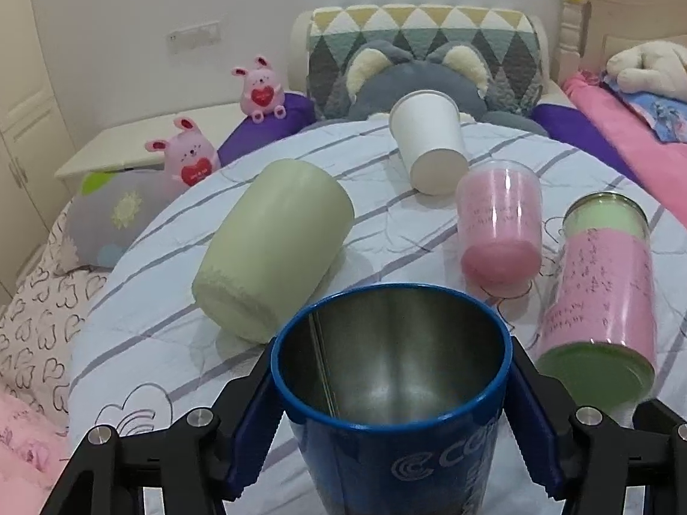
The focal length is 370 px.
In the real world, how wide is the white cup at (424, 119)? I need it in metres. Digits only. 0.057
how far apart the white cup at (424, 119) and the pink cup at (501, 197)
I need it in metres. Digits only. 0.125
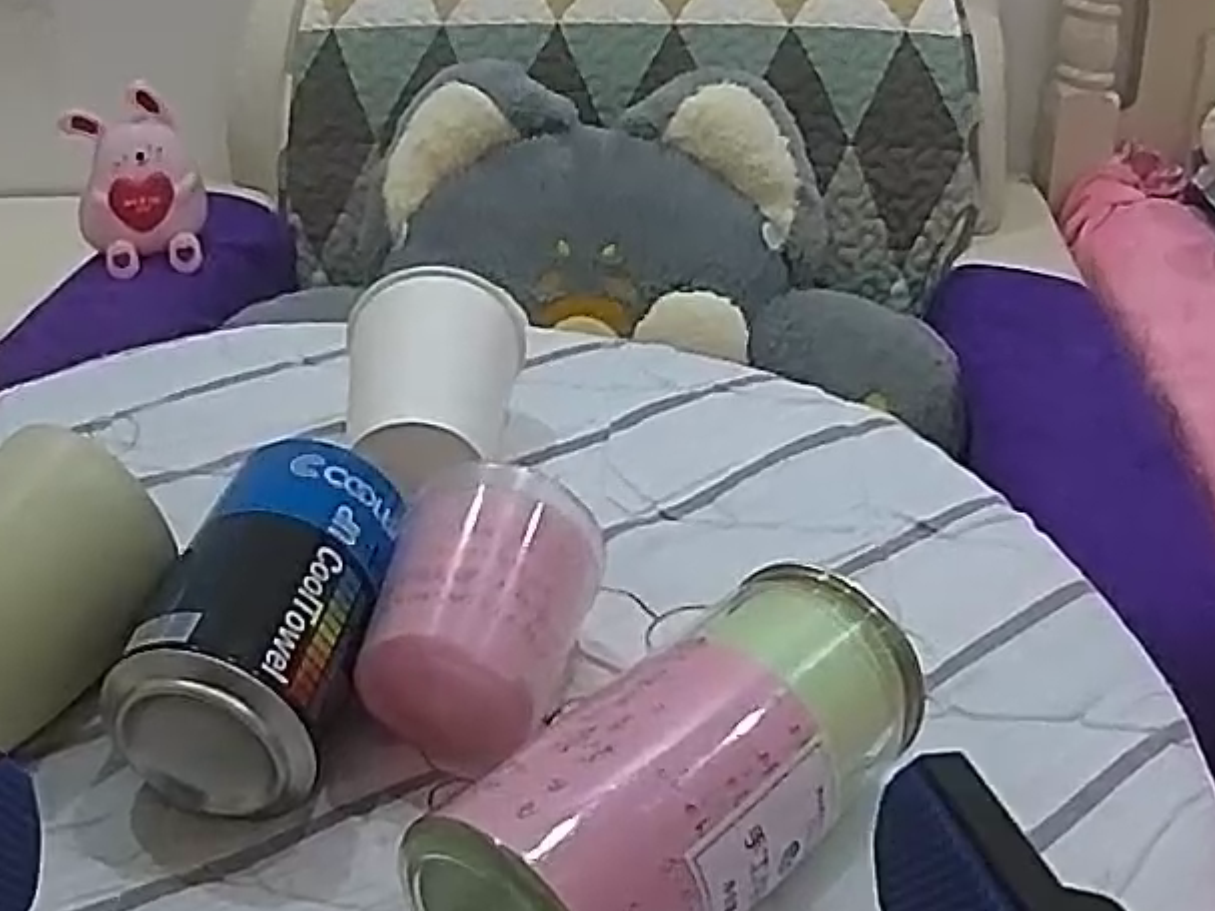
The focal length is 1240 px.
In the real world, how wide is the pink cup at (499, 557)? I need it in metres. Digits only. 0.055
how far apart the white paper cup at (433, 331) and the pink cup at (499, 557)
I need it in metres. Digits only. 0.136
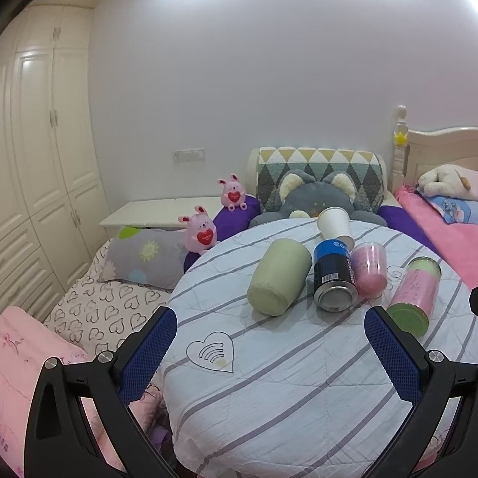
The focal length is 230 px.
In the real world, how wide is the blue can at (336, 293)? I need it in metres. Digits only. 0.057
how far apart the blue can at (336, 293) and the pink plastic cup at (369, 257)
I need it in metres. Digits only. 0.090
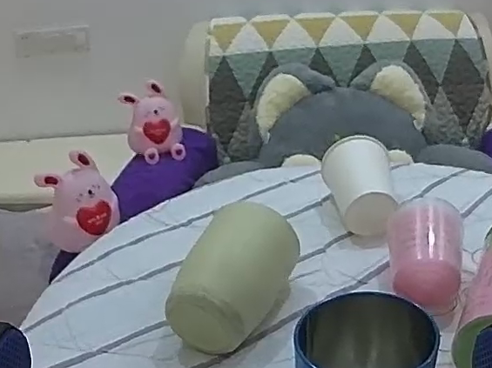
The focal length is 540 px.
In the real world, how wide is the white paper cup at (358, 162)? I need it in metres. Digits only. 0.057
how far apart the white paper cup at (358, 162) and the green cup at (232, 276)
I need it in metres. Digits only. 0.203
